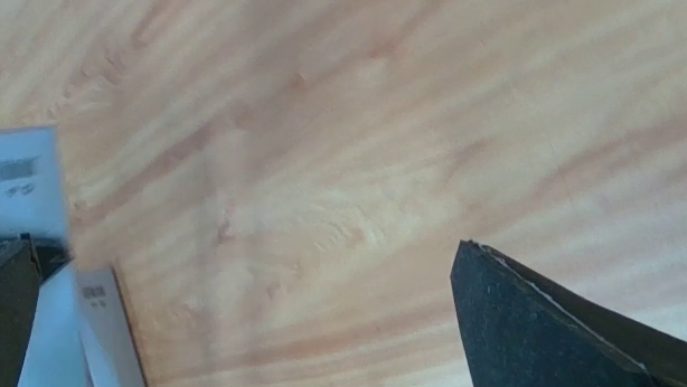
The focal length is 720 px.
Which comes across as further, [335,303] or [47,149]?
[335,303]

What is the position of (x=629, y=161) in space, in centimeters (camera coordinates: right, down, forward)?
(10.1, -1.2, 27.4)

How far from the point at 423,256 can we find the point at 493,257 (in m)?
0.208

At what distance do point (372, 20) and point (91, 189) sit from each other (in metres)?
0.304

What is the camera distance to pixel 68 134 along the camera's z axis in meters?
0.576

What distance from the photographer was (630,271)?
0.276 meters

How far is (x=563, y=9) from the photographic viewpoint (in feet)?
0.940

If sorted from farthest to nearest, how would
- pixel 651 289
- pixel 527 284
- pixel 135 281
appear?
pixel 135 281, pixel 651 289, pixel 527 284

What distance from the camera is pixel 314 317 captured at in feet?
1.275

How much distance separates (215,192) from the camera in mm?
443

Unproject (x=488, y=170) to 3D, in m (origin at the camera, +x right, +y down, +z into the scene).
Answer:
(0.059, -0.010, 0.313)

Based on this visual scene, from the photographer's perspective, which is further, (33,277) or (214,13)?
(214,13)

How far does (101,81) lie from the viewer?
536 millimetres

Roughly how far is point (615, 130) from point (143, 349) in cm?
36.2

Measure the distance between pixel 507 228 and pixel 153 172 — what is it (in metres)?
0.269

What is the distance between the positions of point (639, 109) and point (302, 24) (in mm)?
179

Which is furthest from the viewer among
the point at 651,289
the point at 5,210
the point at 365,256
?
the point at 365,256

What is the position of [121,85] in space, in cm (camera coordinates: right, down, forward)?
(-16.4, -8.0, 51.4)

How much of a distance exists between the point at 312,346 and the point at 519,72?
0.596 ft

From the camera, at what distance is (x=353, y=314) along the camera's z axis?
36.9 cm

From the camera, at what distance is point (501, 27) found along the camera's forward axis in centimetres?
30.5

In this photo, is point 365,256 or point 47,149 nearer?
point 47,149

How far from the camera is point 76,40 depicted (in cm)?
55.9
